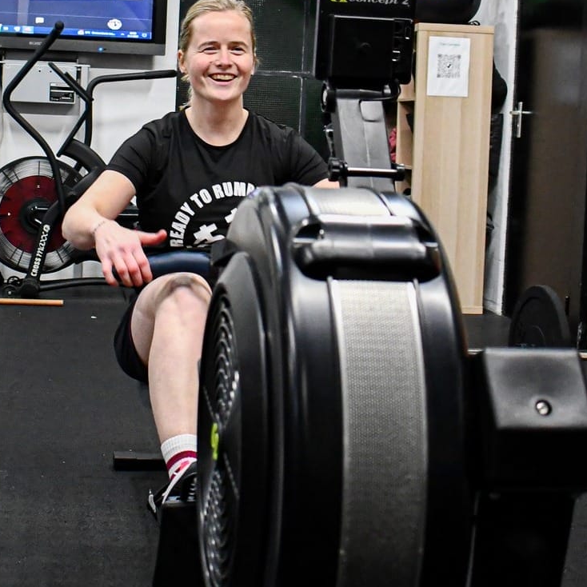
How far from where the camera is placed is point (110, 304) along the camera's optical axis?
440 cm

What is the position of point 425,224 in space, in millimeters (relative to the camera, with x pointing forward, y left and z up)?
(917, -121, 64)

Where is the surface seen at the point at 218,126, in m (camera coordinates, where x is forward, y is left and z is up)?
(1.90, 0.14, 0.32)

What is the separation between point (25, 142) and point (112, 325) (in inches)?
54.7

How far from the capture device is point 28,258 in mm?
4529

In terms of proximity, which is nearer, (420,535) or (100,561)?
(420,535)

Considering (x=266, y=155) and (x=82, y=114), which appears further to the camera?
(x=82, y=114)

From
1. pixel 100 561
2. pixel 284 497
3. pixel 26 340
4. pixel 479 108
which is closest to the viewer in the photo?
pixel 284 497

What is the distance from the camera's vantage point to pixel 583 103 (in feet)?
11.9

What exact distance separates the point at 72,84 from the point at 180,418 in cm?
311

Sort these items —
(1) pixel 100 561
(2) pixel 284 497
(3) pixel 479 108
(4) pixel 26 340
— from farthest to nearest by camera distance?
(3) pixel 479 108
(4) pixel 26 340
(1) pixel 100 561
(2) pixel 284 497

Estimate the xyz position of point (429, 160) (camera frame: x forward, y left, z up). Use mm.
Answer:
(4361, -599, 584)

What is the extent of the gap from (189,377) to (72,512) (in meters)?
0.49

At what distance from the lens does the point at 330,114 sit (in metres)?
1.24

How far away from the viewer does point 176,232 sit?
1.84 metres

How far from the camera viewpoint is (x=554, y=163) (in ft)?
12.9

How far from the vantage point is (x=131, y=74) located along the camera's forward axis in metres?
4.40

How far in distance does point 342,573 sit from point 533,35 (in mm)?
3715

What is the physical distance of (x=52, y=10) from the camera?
4683mm

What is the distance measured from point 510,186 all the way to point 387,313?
146 inches

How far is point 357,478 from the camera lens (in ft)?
2.68

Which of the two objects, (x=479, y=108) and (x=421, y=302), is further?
(x=479, y=108)

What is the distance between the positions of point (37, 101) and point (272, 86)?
1146mm
